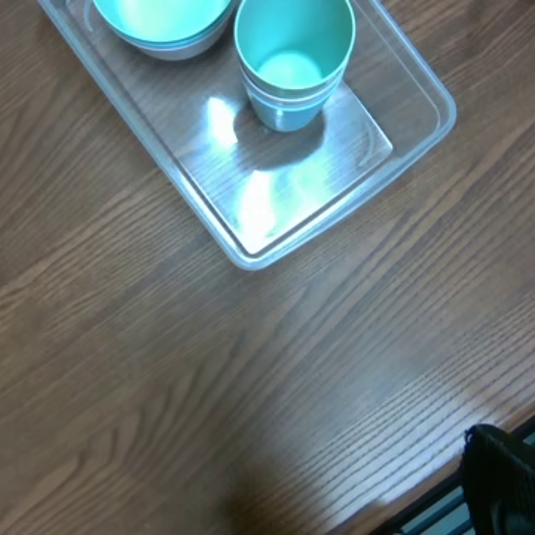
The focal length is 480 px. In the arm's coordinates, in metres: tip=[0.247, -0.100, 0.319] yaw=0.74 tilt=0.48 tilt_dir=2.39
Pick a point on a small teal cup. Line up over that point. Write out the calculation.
Small teal cup: pixel (293, 34)
Spot straight below the gripper: (242, 316)
Gap right in the image: about 0.037 m
Gap up in the image: about 0.213 m
Image right, in the arm's axes = (cos(yaw), sin(yaw)) = (cos(0.74), sin(0.74)) = (0.738, 0.674)
Image up, in the arm's axes = (-sin(yaw), cos(yaw)) = (-0.674, 0.738)
Move = gap right * image right + gap up * image up = 0.037 * (0.738, 0.674) + 0.213 * (-0.674, 0.738) = (-0.116, 0.182) m
New position = tip + move = (0.247, -0.100) + (-0.116, 0.182) = (0.131, 0.082) m
Distance to move = sqrt((-0.116)^2 + 0.182^2) = 0.216 m
Lined up before moving (within 0.02 m)? 0.216 >= 0.02, so no
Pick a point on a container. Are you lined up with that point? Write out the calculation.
Container: pixel (271, 185)
Spot straight below the gripper: (242, 316)
Gap right in the image: about 0.024 m
Gap up in the image: about 0.116 m
Image right, in the arm's axes = (cos(yaw), sin(yaw)) = (cos(0.74), sin(0.74)) = (0.738, 0.674)
Image up, in the arm's axes = (-sin(yaw), cos(yaw)) = (-0.674, 0.738)
Move = gap right * image right + gap up * image up = 0.024 * (0.738, 0.674) + 0.116 * (-0.674, 0.738) = (-0.060, 0.102) m
New position = tip + move = (0.247, -0.100) + (-0.060, 0.102) = (0.187, 0.002) m
Distance to move = sqrt((-0.060)^2 + 0.102^2) = 0.118 m
Lined up (within 0.02 m)? 0.118 >= 0.02, so no
